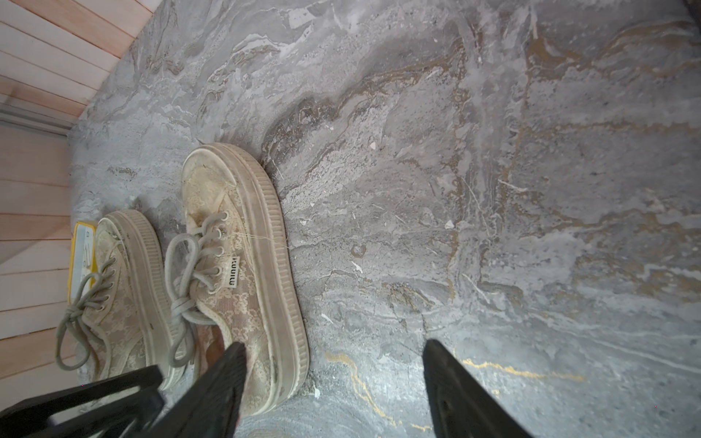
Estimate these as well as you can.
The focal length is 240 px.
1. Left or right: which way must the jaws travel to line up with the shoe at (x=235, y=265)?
left
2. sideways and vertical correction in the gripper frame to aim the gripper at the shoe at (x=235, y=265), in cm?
left by 8.8, down by 4.2
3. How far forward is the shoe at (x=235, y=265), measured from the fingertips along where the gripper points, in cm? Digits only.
10.8
